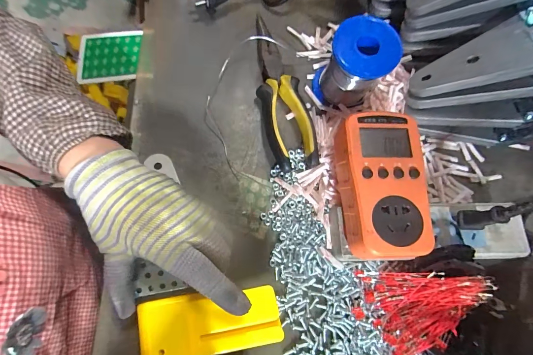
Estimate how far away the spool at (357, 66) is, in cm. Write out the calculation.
Opposite edges: (389, 23), (317, 98)
True span parallel to the image plane ≈ 10.3 cm
Apparent span = √((389 - 317)² + (98 - 23)²) = 104 px
Focal length ≈ 280 px
Distance from the camera = focal length × true span / apparent span = 280 × 10.3 / 104 = 27.7 cm
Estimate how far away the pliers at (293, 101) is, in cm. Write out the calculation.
Opposite edges: (269, 31), (307, 166)
True span parallel to the image plane ≈ 14.7 cm
Apparent span = √((307 - 269)² + (166 - 31)²) = 140 px
Distance from the camera = focal length × true span / apparent span = 280 × 14.7 / 140 = 29.4 cm
